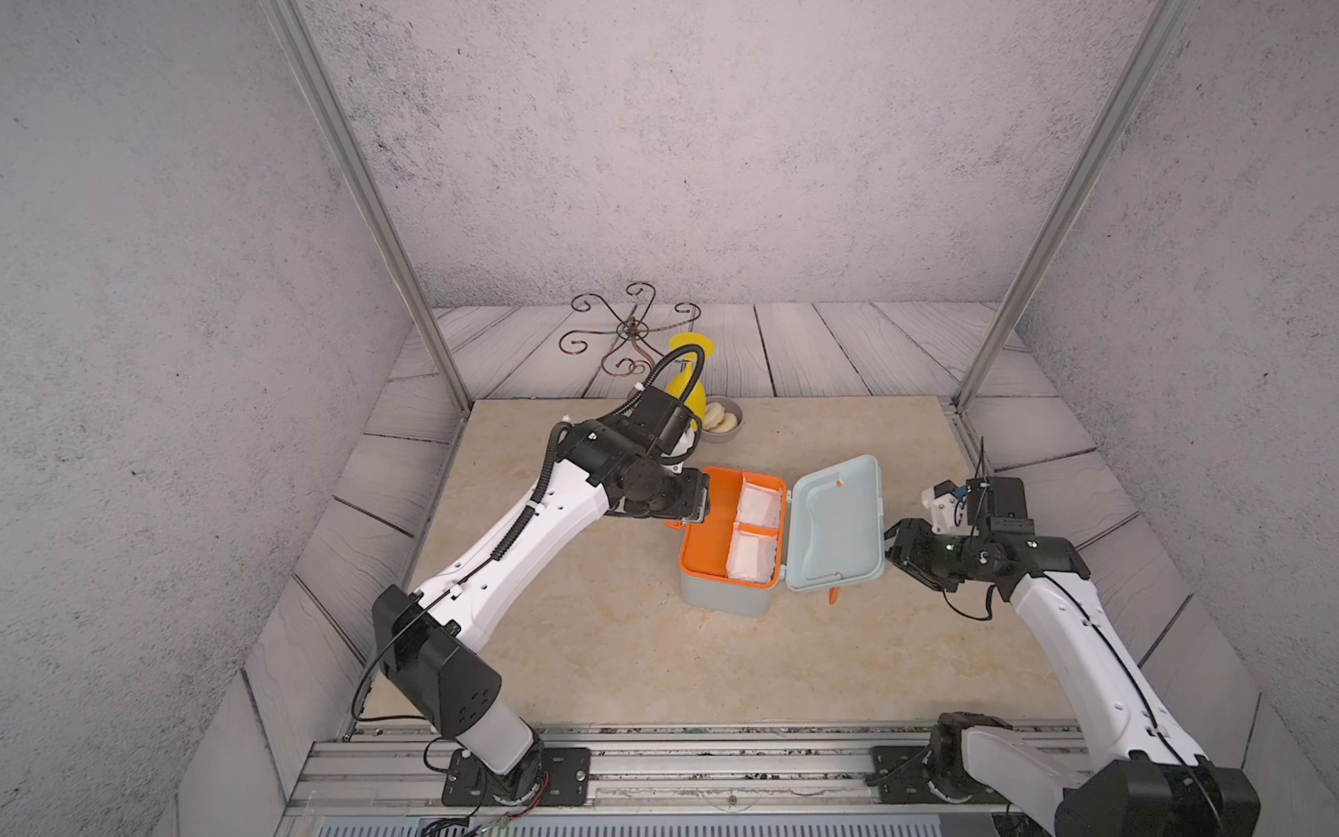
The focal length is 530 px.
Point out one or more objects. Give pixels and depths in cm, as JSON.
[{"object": "small grey bowl", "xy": [731, 406], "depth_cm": 114.1}]
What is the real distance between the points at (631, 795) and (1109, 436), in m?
0.917
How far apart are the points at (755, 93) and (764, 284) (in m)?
0.334
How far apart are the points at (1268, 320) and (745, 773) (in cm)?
87.0
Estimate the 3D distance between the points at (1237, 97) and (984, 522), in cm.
60.0
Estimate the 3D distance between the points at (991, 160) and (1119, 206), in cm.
20.3
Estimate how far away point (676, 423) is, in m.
0.605
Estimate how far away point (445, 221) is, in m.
0.942
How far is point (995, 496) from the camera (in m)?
0.623
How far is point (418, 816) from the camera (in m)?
0.720
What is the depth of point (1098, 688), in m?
0.442
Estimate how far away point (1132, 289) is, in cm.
79.9
